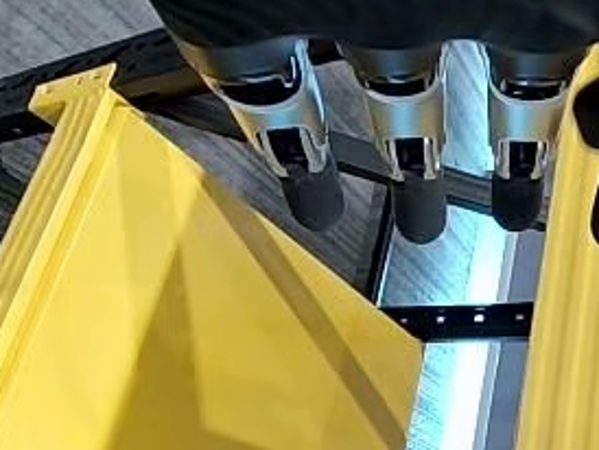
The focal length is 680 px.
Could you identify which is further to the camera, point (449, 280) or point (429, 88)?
point (449, 280)

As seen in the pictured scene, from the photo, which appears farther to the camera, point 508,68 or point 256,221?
point 256,221

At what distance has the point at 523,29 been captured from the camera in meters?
0.089

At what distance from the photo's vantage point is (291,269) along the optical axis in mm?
513

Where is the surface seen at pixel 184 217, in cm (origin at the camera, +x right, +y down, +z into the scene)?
(-6.5, -0.2, 44.0)

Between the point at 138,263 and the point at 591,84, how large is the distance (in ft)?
1.194

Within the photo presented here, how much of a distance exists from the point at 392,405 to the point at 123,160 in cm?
31.7

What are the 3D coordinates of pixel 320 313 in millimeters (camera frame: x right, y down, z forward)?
(15, 67, 532)

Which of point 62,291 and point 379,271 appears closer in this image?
point 62,291

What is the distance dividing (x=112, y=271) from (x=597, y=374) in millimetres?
283

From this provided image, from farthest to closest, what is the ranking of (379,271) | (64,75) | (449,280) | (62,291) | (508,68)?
1. (449,280)
2. (379,271)
3. (64,75)
4. (62,291)
5. (508,68)

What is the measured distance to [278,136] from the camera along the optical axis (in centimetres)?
14.4

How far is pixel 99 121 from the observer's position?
41.1 cm

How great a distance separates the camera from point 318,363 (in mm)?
519

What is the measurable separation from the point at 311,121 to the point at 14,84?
1.371ft

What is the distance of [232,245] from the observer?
1.533 ft

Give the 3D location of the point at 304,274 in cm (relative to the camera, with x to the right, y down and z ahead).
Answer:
(0.4, 3.6, 52.5)

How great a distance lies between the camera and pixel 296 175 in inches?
6.27

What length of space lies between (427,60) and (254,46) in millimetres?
49

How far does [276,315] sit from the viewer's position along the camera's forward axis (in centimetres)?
49.0

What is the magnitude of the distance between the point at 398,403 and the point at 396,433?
0.095 ft

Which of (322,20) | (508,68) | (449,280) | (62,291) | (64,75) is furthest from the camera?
(449,280)

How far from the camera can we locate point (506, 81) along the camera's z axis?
5.51 inches
